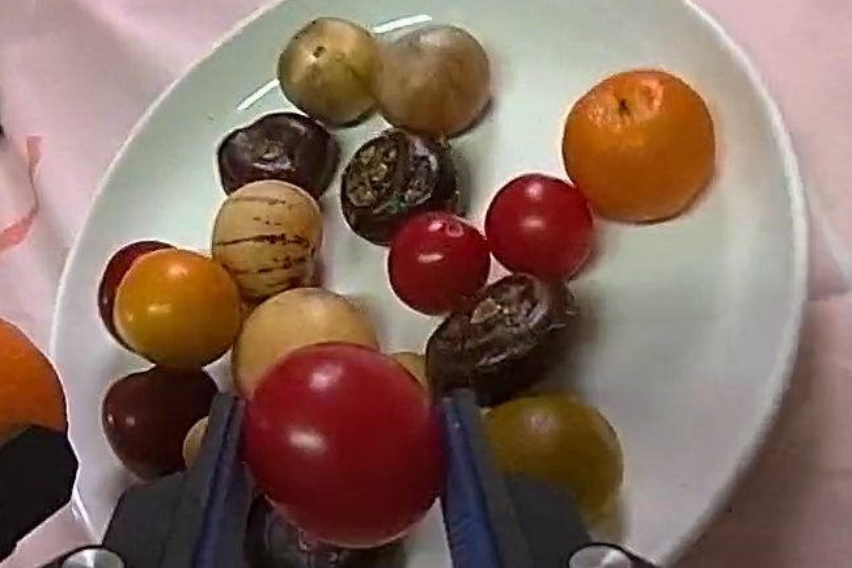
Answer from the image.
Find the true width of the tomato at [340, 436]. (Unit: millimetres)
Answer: 31 millimetres.
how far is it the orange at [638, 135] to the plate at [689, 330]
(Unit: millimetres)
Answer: 56 millimetres.
